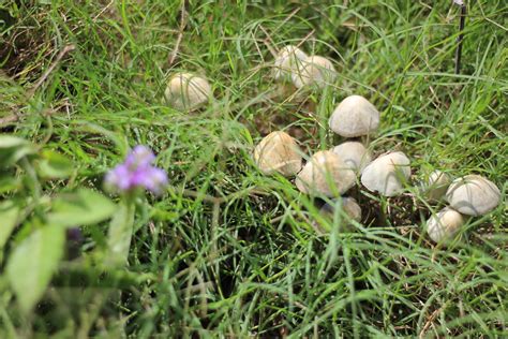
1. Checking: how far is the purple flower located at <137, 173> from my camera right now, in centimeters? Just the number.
56.3
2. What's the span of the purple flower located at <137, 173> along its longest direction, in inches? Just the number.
1.3
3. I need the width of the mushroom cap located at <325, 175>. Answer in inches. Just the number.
1.5
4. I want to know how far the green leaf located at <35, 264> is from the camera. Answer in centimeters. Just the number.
51.2
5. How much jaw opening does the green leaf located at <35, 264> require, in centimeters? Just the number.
2.2
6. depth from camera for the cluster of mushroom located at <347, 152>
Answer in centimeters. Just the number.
71.5
